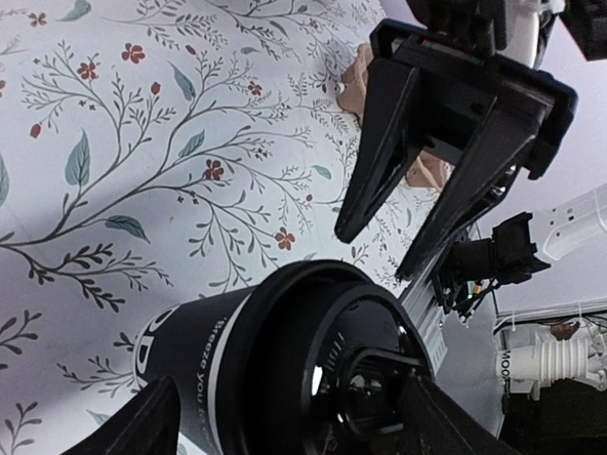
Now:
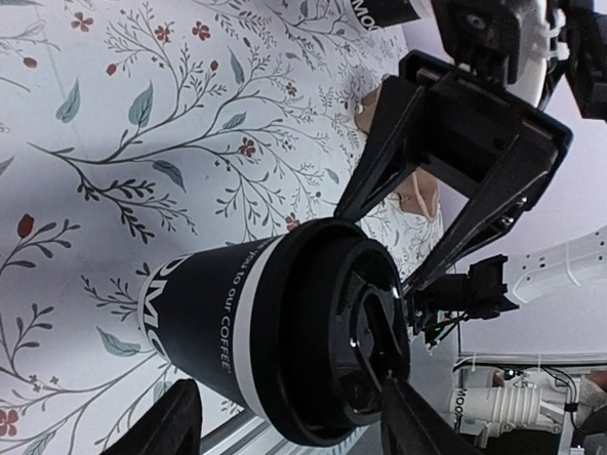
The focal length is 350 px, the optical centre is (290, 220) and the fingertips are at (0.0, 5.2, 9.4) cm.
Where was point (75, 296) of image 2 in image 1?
[56, 386]
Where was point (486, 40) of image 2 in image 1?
[463, 4]
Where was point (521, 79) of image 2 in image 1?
[512, 40]
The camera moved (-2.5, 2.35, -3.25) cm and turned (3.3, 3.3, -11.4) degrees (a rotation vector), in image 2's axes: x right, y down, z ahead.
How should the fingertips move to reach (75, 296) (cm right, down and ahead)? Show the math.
In image 1: (56, 386)
Lens distortion: too large to triangulate
Depth ≈ 14.9 cm
Right of the camera ≈ -10.7 cm
Down from the camera ≈ 3.8 cm
From the fingertips = (right, down, depth) - fingertips = (-10.7, 3.8, 14.9) - (0.0, 5.2, 9.4) = (-10.7, -1.4, 5.5) cm
If I closed now, would that point be between the fingertips? no
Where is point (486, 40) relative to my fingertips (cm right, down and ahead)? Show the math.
In image 1: (463, 4)
Lens distortion: too large to triangulate
Depth ≈ 11.0 cm
Right of the camera ≈ 7.7 cm
Down from the camera ≈ -7.1 cm
From the fingertips = (right, down, depth) - fingertips = (7.7, -7.1, 11.0) - (0.0, 5.2, 9.4) = (7.7, -12.3, 1.6) cm
If I closed now, would that point be between the fingertips? no
